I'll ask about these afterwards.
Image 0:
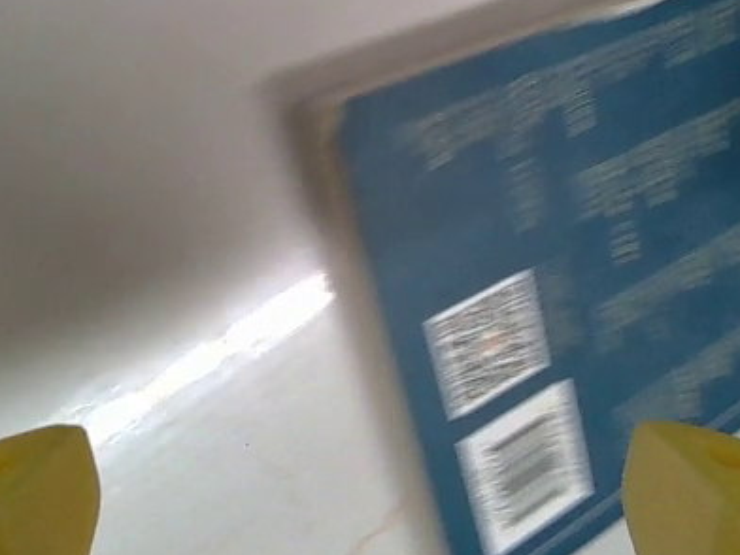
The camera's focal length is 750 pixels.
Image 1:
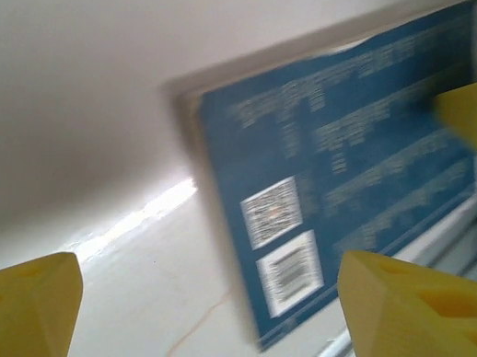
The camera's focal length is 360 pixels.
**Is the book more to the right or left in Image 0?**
right

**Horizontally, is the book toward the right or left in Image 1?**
right

